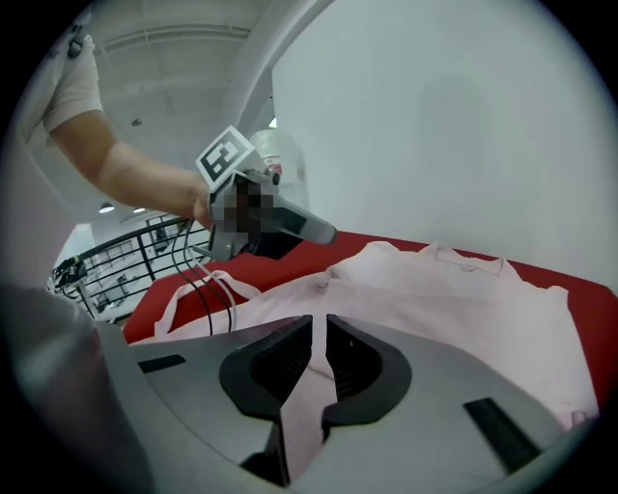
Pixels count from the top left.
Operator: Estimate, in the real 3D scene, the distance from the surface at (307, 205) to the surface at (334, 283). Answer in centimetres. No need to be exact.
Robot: Somewhere around 65 centimetres.
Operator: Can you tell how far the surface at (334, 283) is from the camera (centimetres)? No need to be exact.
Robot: 23 centimetres from the camera.
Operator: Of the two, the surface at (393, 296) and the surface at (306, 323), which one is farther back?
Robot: That's the surface at (393, 296).
